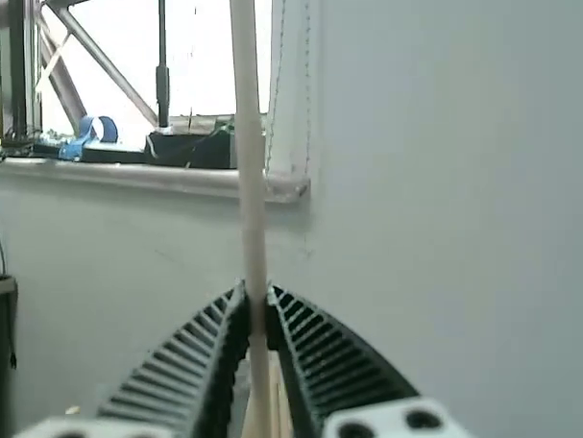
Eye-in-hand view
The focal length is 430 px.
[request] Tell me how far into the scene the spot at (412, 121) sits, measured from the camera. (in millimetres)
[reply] 472 mm.
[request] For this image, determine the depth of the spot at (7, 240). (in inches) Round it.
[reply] Approximately 44 in.
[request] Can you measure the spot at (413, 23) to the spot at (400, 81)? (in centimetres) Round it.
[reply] I'd say 6 cm.
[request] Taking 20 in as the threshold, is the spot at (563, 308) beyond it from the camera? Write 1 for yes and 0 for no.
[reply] 0
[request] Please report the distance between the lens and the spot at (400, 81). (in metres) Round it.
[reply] 0.47 m, roughly.
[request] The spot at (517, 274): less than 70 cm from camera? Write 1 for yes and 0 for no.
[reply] 1
